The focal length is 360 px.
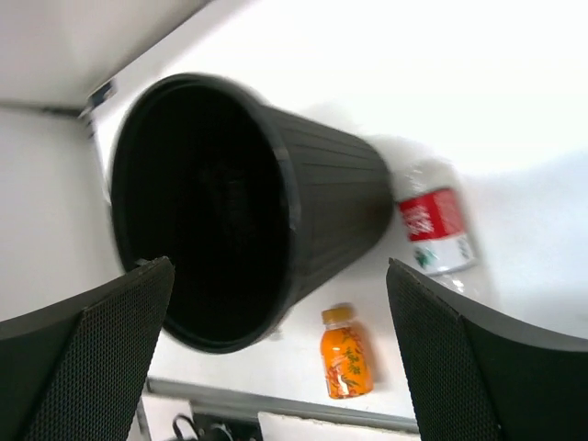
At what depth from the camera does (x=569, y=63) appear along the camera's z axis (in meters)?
0.356

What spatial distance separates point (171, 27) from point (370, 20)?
0.402m

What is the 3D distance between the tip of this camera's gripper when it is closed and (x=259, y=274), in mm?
279

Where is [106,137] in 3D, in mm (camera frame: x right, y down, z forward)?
(-441, -208, 837)

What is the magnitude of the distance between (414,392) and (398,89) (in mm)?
417

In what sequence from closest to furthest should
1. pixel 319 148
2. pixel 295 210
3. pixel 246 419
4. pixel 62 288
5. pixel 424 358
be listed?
pixel 424 358, pixel 295 210, pixel 319 148, pixel 246 419, pixel 62 288

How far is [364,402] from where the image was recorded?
541 millimetres

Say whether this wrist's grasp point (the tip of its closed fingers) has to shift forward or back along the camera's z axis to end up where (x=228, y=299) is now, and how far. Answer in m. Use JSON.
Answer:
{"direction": "forward", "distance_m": 0.227}

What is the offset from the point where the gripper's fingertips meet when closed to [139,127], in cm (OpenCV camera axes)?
(-14.2, -11.1, 19.3)

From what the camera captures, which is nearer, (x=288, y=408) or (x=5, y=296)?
(x=288, y=408)

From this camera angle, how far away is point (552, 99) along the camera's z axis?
1.202 ft

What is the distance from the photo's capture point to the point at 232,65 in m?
0.599

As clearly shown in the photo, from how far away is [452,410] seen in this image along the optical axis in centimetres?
8.8

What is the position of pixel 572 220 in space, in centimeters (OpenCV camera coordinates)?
(29.0, -0.5, 37.0)

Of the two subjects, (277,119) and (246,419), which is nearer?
(277,119)

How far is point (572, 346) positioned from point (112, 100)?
36.26 inches

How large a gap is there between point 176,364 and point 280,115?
27.89 inches

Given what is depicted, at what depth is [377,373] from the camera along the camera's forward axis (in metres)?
0.522

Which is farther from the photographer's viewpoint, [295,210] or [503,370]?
[295,210]

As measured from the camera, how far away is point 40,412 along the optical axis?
0.242 ft

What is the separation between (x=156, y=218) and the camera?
1.308 ft

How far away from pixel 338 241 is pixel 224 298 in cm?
14.7

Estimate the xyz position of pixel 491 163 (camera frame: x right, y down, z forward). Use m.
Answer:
(0.224, -0.072, 0.405)

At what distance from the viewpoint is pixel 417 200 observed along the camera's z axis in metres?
0.397

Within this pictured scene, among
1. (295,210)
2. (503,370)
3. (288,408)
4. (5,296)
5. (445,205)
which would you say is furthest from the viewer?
(5,296)

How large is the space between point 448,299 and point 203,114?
32.2 centimetres

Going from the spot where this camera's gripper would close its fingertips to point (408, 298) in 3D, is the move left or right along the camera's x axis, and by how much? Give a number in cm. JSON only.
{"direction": "right", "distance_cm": 4.5}
